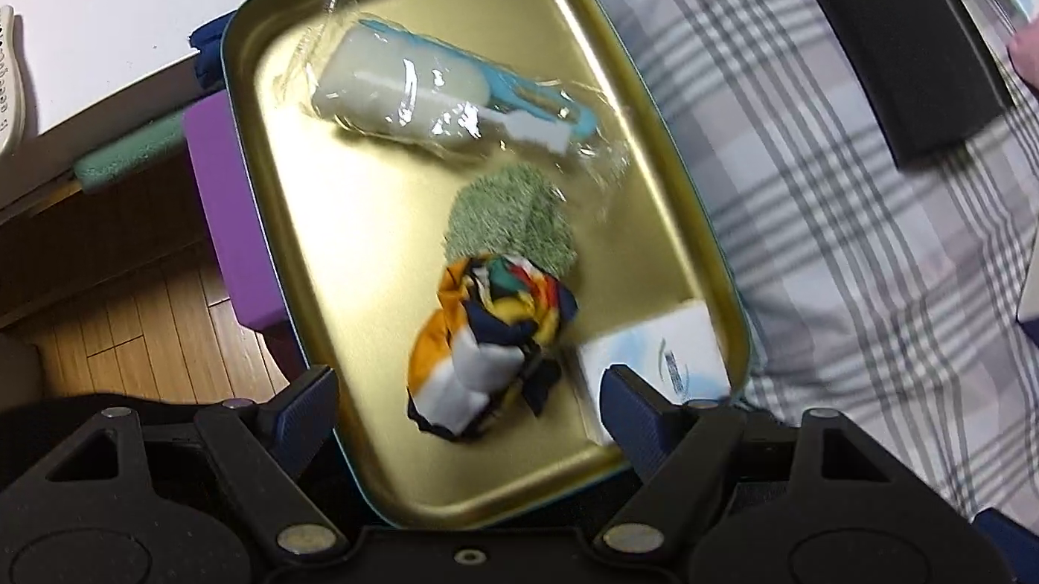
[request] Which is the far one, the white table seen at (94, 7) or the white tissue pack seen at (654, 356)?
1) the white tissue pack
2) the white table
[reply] 2) the white table
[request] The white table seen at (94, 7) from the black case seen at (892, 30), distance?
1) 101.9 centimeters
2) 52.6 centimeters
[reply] 2) 52.6 centimeters
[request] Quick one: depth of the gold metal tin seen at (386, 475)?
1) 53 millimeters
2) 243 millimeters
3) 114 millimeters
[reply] 2) 243 millimeters
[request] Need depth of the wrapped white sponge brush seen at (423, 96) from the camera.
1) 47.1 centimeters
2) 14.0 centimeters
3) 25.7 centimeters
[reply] 3) 25.7 centimeters
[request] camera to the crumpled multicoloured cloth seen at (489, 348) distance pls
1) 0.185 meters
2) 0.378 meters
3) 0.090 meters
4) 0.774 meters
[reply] 1) 0.185 meters
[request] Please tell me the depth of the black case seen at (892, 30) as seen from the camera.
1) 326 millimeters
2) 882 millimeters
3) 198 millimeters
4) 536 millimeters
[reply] 3) 198 millimeters
